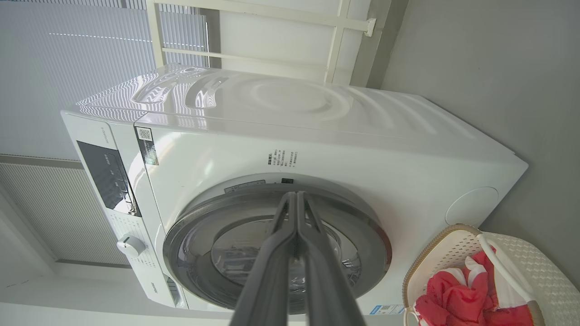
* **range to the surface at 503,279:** 37.1 cm
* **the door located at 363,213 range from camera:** 39.3 cm
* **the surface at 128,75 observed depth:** 119.3 cm
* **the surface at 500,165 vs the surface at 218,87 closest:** the surface at 500,165
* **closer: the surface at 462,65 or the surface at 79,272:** the surface at 462,65
